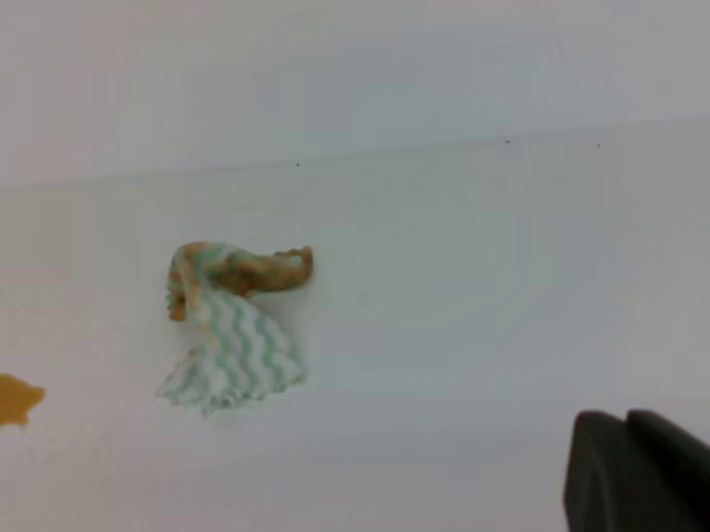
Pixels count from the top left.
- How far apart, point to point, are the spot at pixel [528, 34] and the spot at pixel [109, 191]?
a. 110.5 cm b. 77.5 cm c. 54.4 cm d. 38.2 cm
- d
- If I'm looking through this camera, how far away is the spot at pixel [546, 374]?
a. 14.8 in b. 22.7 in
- a
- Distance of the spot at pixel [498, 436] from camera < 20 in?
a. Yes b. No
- a
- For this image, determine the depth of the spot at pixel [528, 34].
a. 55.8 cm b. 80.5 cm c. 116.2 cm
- a
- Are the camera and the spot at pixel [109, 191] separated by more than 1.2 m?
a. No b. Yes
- a
